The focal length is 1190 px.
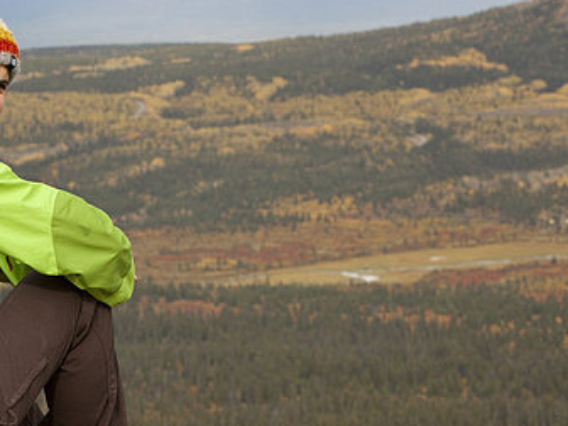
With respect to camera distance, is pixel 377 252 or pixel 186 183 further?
pixel 186 183

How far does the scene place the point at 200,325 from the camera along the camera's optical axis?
25.5m

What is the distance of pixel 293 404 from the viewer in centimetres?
1793

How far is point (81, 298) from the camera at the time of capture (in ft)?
15.1

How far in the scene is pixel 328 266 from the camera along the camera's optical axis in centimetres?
3780

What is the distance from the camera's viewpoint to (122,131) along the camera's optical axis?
217ft

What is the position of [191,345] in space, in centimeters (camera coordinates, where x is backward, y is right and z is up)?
(-2327, -181, -262)

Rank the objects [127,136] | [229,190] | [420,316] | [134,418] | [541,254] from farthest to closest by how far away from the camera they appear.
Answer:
[127,136] > [229,190] > [541,254] > [420,316] > [134,418]

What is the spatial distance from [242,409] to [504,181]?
3389 centimetres

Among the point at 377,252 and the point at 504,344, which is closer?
the point at 504,344

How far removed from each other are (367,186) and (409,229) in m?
7.25

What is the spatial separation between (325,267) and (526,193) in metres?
13.3

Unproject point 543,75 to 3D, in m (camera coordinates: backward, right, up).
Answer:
(-70.26, 14.98, 7.96)

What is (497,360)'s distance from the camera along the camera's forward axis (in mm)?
21633

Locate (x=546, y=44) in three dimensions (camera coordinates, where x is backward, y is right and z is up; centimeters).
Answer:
(-7512, 1621, 1039)

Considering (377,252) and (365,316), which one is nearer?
(365,316)

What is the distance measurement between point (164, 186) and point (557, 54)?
3067 centimetres

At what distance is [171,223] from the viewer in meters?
46.9

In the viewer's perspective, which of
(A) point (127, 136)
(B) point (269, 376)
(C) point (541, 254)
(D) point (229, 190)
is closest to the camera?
(B) point (269, 376)

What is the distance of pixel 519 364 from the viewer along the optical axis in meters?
21.2

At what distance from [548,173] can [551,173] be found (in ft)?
0.47

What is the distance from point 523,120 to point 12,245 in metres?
58.5

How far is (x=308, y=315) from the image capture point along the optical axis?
26776mm
